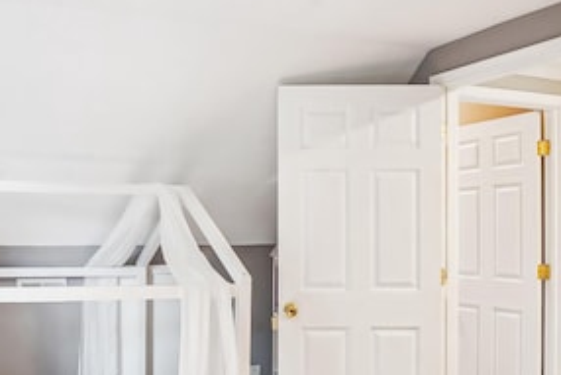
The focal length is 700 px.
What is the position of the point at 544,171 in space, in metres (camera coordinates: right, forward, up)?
(1.53, 4.40, 0.08)

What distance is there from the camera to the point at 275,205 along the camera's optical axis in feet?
14.2

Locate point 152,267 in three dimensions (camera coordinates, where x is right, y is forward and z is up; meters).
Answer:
(-0.70, 3.73, -0.43)

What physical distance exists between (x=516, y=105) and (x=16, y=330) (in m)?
3.13

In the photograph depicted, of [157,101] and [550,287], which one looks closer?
[157,101]

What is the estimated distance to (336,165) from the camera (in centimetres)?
351

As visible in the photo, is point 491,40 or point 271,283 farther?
point 271,283

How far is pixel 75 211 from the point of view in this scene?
374 centimetres

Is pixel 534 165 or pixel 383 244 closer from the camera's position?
pixel 383 244

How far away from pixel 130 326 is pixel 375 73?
186cm

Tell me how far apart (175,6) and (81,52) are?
48 cm

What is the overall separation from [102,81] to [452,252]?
6.23ft

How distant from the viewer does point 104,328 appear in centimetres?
370

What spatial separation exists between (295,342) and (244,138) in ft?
3.66

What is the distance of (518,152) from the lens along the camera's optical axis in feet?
14.8

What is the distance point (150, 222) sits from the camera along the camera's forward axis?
12.1ft

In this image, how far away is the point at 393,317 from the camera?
3508 mm

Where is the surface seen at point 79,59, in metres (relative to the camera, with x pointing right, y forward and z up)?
(-0.89, 3.08, 0.56)

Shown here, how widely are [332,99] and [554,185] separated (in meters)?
1.61

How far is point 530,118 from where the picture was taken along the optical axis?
444 cm

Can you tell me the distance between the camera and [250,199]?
4174mm
